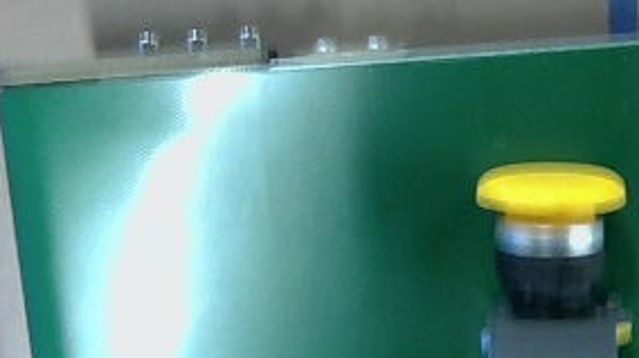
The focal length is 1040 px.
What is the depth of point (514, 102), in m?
0.293
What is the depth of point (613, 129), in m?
0.294
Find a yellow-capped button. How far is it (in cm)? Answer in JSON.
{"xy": [525, 190], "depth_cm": 29.0}
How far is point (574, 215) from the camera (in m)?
0.290
